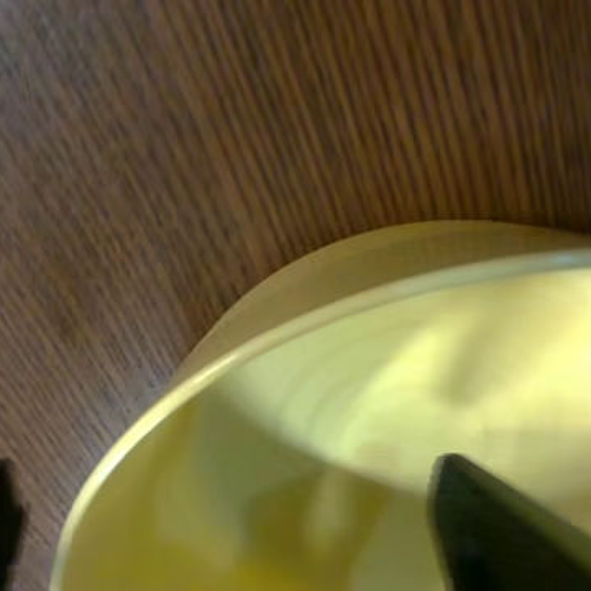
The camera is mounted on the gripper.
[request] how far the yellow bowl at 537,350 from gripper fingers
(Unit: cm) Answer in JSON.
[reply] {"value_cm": 6.4}
